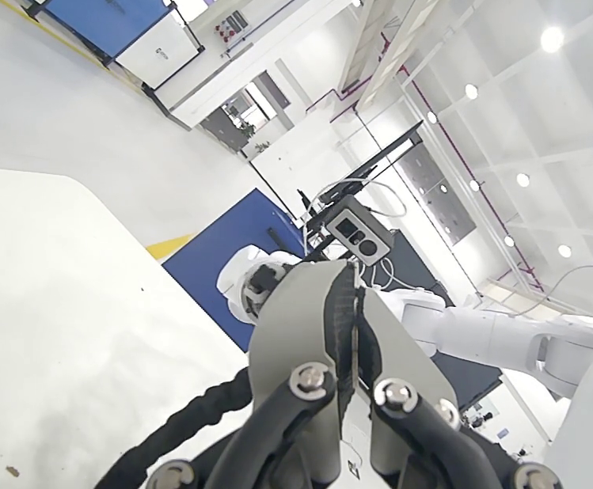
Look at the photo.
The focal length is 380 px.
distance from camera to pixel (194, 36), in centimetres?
It's about 530.4 cm away.
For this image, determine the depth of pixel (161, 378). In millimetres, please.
Around 517 mm.
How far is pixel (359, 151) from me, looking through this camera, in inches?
Approximately 281.3 in.
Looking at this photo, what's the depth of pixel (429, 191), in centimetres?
Somewhere near 689.4 cm.
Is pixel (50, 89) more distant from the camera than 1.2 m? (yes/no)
Yes.
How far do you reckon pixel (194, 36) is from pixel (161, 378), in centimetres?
I get 565.0 cm.
